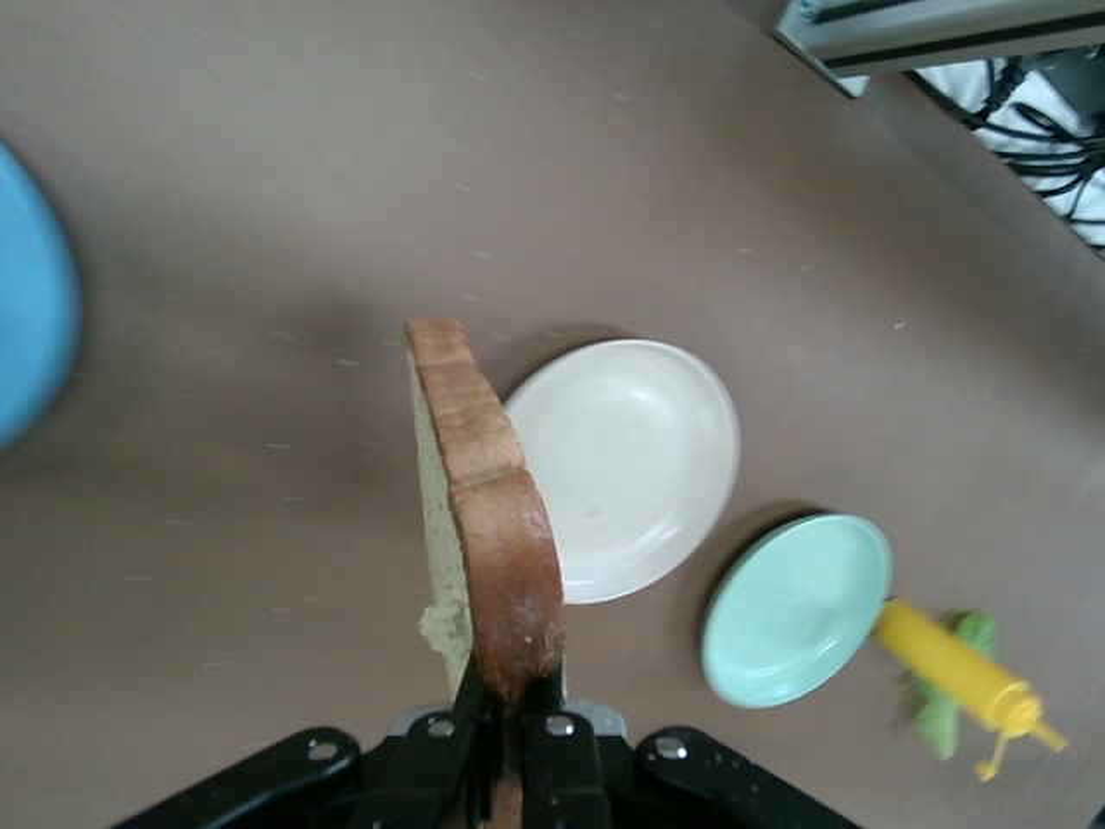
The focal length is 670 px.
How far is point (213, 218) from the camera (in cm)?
34.1
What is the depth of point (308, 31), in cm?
33.0
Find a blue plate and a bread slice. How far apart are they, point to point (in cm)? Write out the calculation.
Blue plate: at (800, 600), depth ≈ 62.5 cm
Bread slice: at (496, 608), depth ≈ 12.8 cm
Difference across the image ≈ 27.2 cm
Depth difference = 62.5 − 12.8 = 49.7 cm
Straight-line distance = √(difference across the image² + depth difference²) = √(27.2² + 49.7²) = 56.7 cm
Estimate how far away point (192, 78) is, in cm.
31.8
